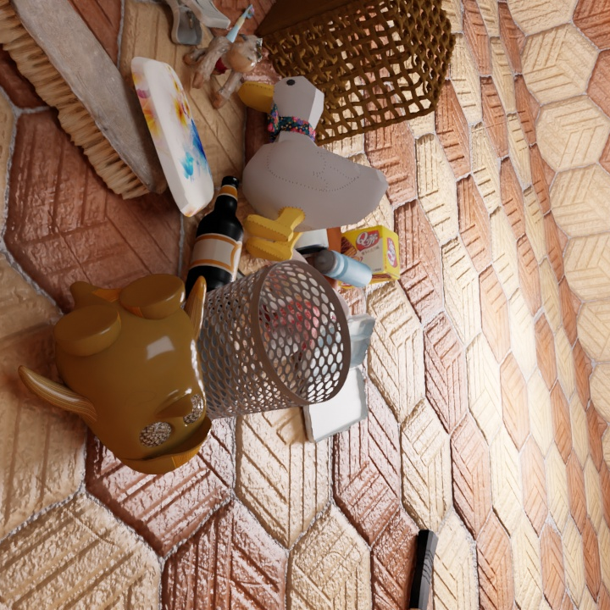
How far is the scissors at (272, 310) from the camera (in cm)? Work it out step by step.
Opposite edges: (266, 266), (297, 353)
Actual size across the line of sight ≈ 12.9 cm
Apparent size = √((297 − 266)² + (353 − 266)²) = 92 px
Focal length ≈ 780 px
Distance = focal length × actual size ÷ apparent size = 780 × 12.9 ÷ 92 = 109.4 cm
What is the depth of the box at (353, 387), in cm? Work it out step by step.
Opposite edges: (372, 316), (312, 441)
Actual size across the line of sight ≈ 22.0 cm
Apparent size = √((372 − 312)² + (441 − 316)²) = 139 px
Distance = focal length × actual size ÷ apparent size = 780 × 22.0 ÷ 139 = 123.5 cm
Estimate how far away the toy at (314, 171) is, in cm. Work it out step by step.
Opposite edges: (286, 77), (286, 259)
Actual size across the line of sight ≈ 25.4 cm
Apparent size = 259 − 77 = 182 px
Distance = focal length × actual size ÷ apparent size = 780 × 25.4 ÷ 182 = 108.9 cm
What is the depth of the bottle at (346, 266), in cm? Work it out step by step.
Opposite edges: (313, 257), (371, 280)
Actual size across the line of sight ≈ 9.6 cm
Apparent size = √((371 − 313)² + (280 − 257)²) = 62 px
Distance = focal length × actual size ÷ apparent size = 780 × 9.6 ÷ 62 = 120.8 cm
